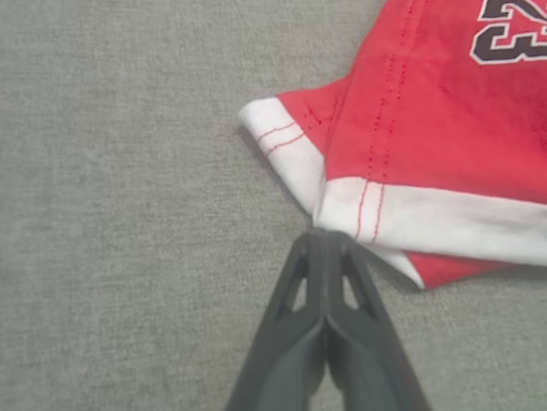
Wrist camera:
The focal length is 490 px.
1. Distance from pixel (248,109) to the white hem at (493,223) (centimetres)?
Approx. 8.8 centimeters.
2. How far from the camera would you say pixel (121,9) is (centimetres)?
Approx. 18.8 centimeters.
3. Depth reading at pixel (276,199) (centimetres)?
Approx. 15.7 centimeters.
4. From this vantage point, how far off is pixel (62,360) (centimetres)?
Approx. 12.8 centimeters.
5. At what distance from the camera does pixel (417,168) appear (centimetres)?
Approx. 15.1 centimeters.
